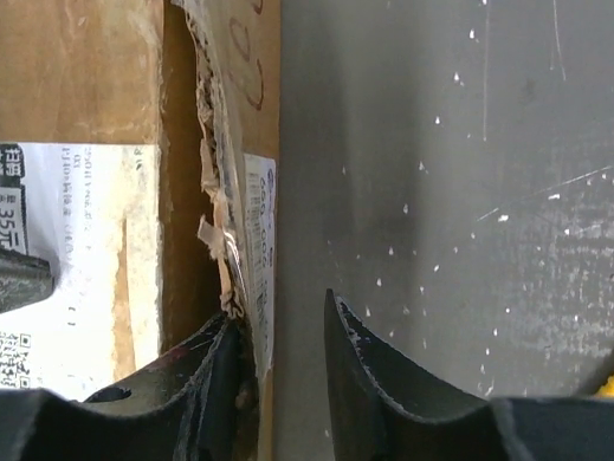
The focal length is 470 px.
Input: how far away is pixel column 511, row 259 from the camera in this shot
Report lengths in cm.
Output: 15.0 cm
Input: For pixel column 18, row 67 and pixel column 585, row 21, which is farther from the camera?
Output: pixel column 585, row 21
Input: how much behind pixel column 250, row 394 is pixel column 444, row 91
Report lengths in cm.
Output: 3.2 cm
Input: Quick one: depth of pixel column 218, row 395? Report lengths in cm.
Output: 8.2 cm
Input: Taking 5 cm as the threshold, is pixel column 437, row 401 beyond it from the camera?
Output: yes
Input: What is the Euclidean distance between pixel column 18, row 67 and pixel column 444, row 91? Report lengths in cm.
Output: 12.3 cm
